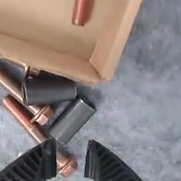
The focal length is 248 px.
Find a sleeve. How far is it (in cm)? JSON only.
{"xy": [71, 120], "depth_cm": 17.2}
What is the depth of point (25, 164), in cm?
10.7
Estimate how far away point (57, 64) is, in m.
0.141
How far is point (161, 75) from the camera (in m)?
0.178
